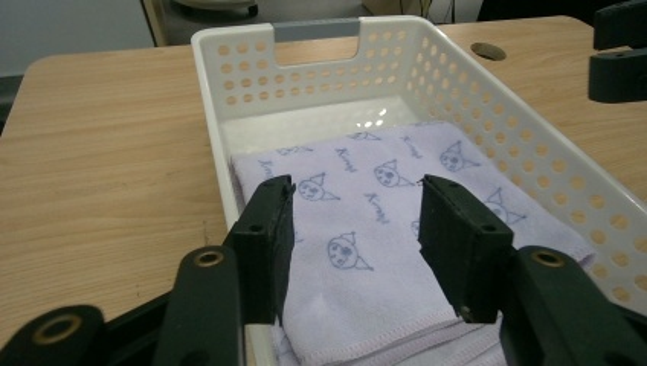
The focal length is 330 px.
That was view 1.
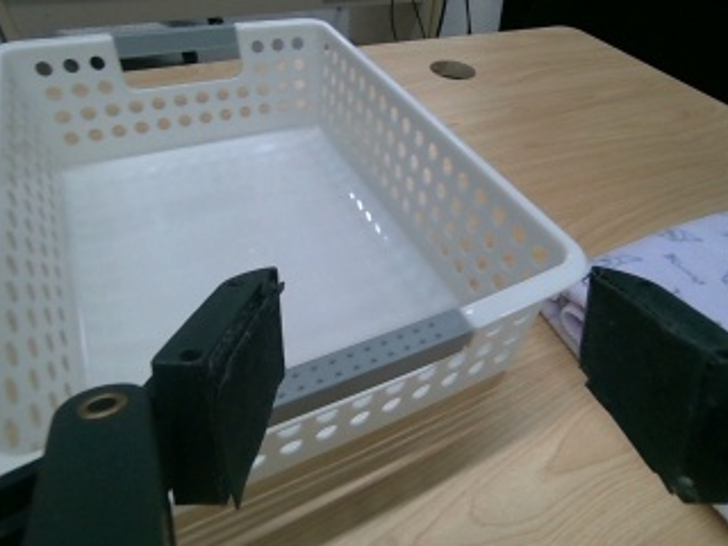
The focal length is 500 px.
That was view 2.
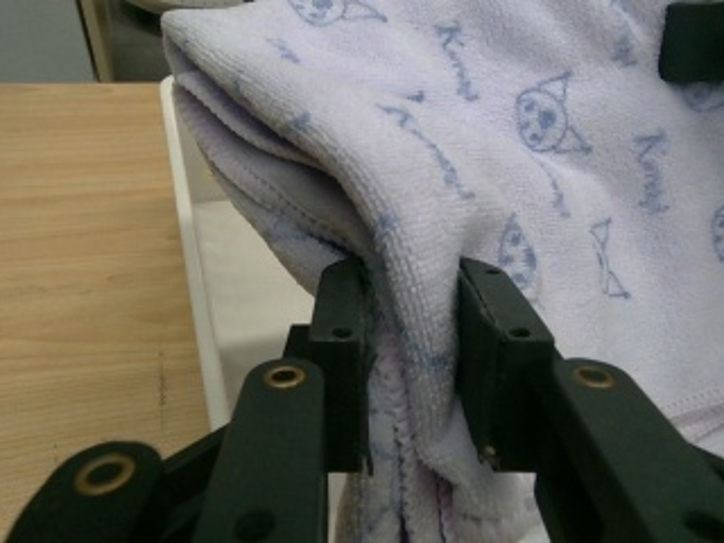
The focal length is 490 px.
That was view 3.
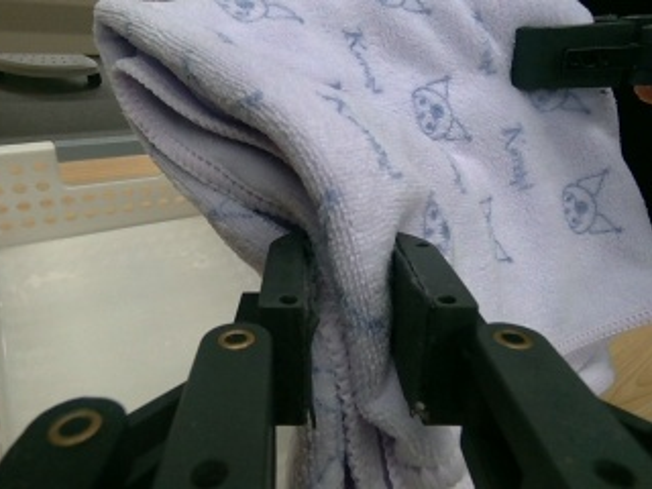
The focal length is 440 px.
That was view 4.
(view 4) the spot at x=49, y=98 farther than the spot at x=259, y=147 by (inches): 57
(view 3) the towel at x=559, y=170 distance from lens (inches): 6
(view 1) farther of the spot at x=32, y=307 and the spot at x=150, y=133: spot at x=150, y=133
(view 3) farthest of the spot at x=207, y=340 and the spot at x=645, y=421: spot at x=207, y=340
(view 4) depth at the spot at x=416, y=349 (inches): 3
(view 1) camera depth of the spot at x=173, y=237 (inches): 9
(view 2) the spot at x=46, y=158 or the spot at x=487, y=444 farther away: spot at x=46, y=158
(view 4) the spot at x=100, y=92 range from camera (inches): 66
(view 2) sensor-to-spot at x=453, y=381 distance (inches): 9
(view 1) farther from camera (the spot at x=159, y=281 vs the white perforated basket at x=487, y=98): white perforated basket at x=487, y=98
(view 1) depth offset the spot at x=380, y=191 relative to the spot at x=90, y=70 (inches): -4
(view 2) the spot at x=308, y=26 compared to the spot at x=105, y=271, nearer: spot at x=105, y=271
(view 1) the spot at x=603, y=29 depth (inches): 8
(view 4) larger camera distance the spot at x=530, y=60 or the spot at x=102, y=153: spot at x=102, y=153
